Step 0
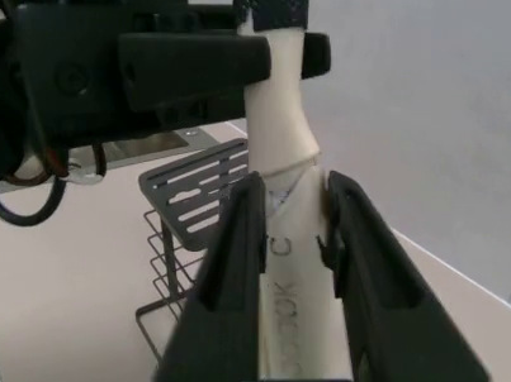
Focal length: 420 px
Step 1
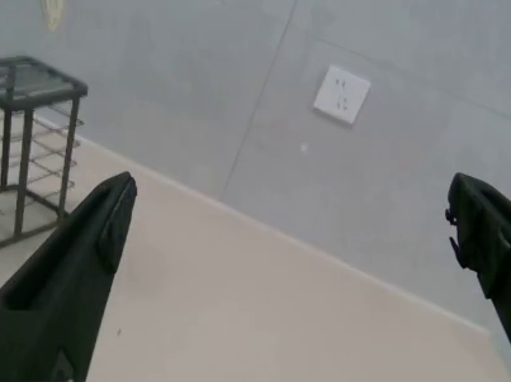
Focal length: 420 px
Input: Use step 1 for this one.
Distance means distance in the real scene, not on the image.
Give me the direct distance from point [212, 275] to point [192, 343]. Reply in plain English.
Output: A string stretched from point [212, 275] to point [192, 343] would measure 13.3 cm.
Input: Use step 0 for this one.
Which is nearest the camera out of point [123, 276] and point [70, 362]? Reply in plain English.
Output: In the comparison between point [123, 276] and point [70, 362], the closer to the camera is point [70, 362].
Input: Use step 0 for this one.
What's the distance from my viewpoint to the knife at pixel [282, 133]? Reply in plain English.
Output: The scene depth at the knife at pixel [282, 133] is 11.9 cm.
